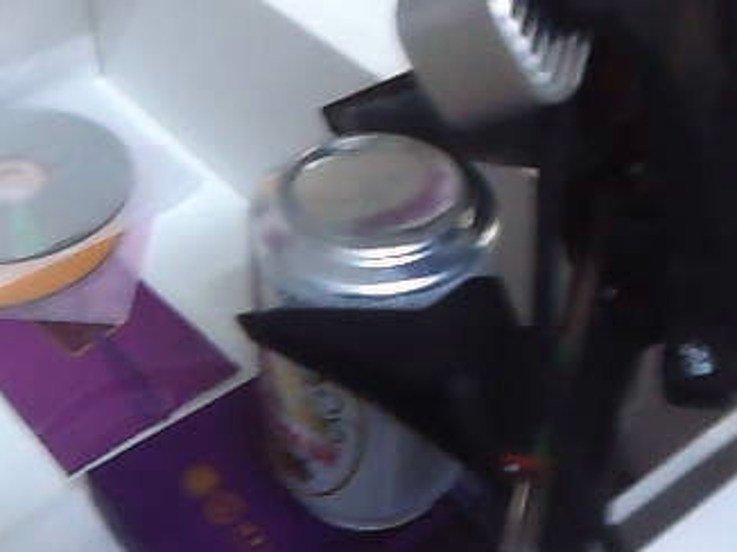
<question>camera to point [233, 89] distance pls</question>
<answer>Around 464 mm.</answer>
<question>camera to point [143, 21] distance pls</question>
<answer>Around 507 mm.</answer>
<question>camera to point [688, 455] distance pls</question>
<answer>Around 240 mm.</answer>
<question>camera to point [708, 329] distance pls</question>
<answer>Around 214 mm.</answer>
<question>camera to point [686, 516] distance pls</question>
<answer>Around 222 mm.</answer>
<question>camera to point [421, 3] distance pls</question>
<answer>Around 168 mm.</answer>
